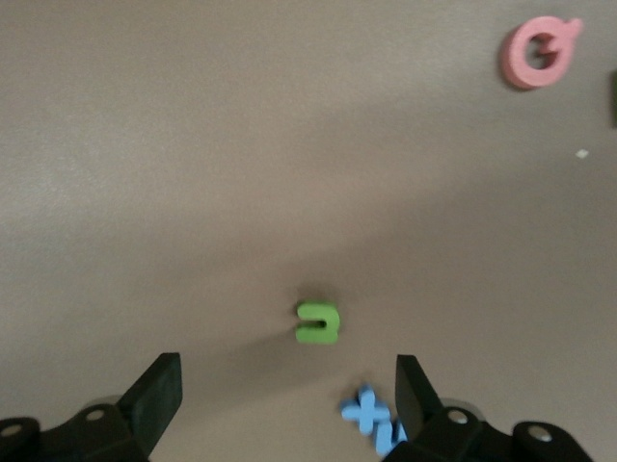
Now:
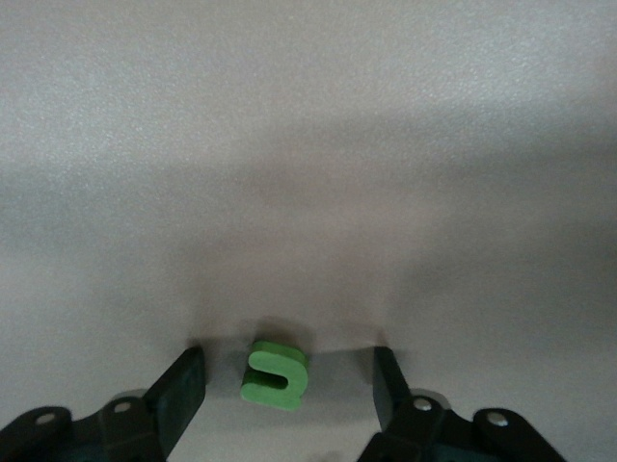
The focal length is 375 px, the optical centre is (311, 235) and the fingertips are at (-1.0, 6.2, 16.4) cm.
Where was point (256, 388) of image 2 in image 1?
[305, 331]
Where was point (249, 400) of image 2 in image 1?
[302, 340]
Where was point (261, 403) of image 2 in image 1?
[310, 341]
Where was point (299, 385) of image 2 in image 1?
[334, 324]
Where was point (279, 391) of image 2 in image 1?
[321, 330]
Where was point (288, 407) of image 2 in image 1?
[330, 341]
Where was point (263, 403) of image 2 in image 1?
[311, 341]
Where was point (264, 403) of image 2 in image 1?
[312, 341]
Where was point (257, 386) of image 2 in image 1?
[306, 329]
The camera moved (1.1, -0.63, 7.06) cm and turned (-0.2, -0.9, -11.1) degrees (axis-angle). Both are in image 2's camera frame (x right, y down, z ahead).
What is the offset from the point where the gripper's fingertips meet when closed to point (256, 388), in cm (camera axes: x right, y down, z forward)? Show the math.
Same point in image 1: (305, 331)
Lens distortion: small
Corrected for the turn = (305, 331) rotated by (0.2, 0.9, 11.1) degrees = (293, 327)
Shift in y = 327 - 388 = -61 px
Pixels from centre = 327 - 235 = 92 px
Depth = (focal length * move down - pixels from centre * move ahead) / shift = (375 * (-0.63) - 92 * 7.06) / (-61) = (-236.25 - 649.52) / (-61) = -885.77 / (-61) = 14.5 cm
Right of the camera = (x - centre x) * depth / focal length = (256 - 311) * 14.5 / 375 = -2.1 cm
Down from the camera = (y - centre y) * depth / focal length = (388 - 235) * 14.5 / 375 = 5.9 cm
Offset = (right, down, depth) - fingertips = (-2.1, 5.9, 14.5) - (-1.0, 6.2, 16.4) = (-1.1, -0.3, -1.9) cm
Between the fingers? yes
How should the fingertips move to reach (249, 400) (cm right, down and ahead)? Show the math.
Same point in image 1: (302, 340)
Lens distortion: small
Corrected for the turn = (302, 340) rotated by (0.2, 0.9, 11.1) degrees = (288, 335)
Shift in y = 335 - 400 = -65 px
Pixels from centre = 335 - 235 = 100 px
Depth = (focal length * move down - pixels from centre * move ahead) / shift = (375 * (-0.63) - 100 * 7.06) / (-65) = (-236.25 - 706) / (-65) = -942.25 / (-65) = 14.5 cm
Right of the camera = (x - centre x) * depth / focal length = (249 - 311) * 14.5 / 375 = -2.4 cm
Down from the camera = (y - centre y) * depth / focal length = (400 - 235) * 14.5 / 375 = 6.4 cm
Offset = (right, down, depth) - fingertips = (-2.4, 6.4, 14.5) - (-1.0, 6.2, 16.4) = (-1.4, 0.2, -1.9) cm
Between the fingers? yes
